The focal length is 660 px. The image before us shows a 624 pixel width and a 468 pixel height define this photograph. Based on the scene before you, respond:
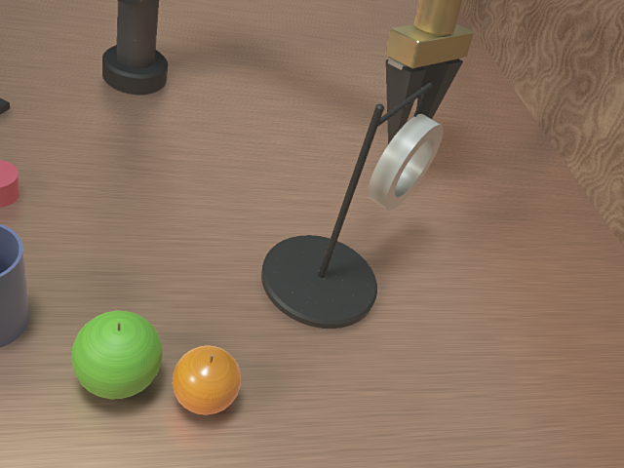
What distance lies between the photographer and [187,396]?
59.2cm

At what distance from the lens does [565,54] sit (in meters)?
1.121

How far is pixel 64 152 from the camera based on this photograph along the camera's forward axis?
33.32 inches

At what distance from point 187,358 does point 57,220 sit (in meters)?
0.271

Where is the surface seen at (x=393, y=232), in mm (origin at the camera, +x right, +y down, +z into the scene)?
(109, -2, 880)

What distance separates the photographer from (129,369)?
1.885ft

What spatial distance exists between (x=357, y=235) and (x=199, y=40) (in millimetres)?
497

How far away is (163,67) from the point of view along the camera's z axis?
976mm

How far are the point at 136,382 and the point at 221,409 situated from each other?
0.083 m

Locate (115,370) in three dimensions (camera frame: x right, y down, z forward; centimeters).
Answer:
(-17.1, 11.8, 57.0)

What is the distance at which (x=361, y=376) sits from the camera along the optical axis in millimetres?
699

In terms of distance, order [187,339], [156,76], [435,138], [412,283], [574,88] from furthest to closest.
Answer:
1. [574,88]
2. [156,76]
3. [412,283]
4. [435,138]
5. [187,339]

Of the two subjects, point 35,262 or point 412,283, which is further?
point 412,283

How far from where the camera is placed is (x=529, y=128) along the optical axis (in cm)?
116.8

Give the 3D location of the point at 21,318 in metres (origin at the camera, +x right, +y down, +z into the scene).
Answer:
(-0.279, 0.081, 0.631)

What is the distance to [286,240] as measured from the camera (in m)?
0.802

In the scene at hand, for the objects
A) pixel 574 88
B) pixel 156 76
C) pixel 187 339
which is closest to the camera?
pixel 187 339

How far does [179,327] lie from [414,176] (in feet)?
1.049

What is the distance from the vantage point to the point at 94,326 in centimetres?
58.7

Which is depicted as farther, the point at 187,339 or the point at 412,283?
the point at 412,283

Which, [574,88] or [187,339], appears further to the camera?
[574,88]

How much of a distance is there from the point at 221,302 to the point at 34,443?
236 millimetres

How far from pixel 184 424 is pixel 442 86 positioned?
525mm
